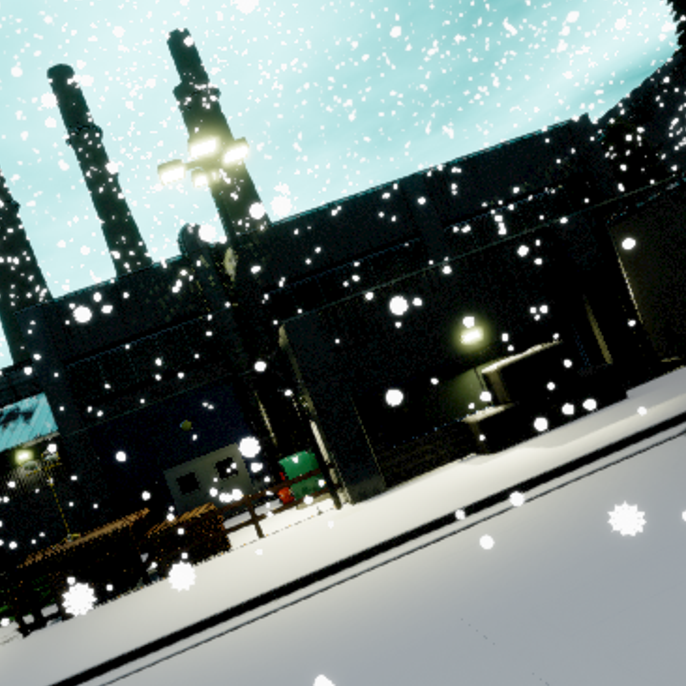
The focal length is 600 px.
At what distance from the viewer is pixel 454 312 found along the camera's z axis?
1658cm

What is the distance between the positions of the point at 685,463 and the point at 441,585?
4575mm

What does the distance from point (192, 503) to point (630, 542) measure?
17.5 m

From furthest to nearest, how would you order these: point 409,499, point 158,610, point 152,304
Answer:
point 152,304
point 409,499
point 158,610

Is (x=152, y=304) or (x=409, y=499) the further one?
(x=152, y=304)

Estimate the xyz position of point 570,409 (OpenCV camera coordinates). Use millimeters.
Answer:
(3380, 1050, 9406)

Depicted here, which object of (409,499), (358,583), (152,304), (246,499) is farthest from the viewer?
(152,304)

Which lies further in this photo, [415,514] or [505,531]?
[415,514]

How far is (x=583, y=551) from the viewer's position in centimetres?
788

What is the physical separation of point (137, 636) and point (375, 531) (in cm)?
484

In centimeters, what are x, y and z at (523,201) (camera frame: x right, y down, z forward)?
(745, -583, 2672)

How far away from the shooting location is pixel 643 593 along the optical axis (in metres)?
6.30

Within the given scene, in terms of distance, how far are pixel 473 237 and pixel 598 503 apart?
17.9 metres

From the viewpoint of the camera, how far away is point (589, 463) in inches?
461

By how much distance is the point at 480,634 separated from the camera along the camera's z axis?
659cm

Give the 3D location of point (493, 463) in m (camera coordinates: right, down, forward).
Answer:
(3.35, 2.80, 13.86)

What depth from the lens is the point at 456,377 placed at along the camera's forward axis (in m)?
16.4

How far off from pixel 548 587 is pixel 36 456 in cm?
2699

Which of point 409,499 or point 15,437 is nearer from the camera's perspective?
point 409,499

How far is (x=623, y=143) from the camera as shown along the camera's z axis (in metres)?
45.9

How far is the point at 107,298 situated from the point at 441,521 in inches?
654

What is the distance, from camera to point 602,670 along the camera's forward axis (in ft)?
17.1

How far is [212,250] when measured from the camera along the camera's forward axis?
23.6 meters
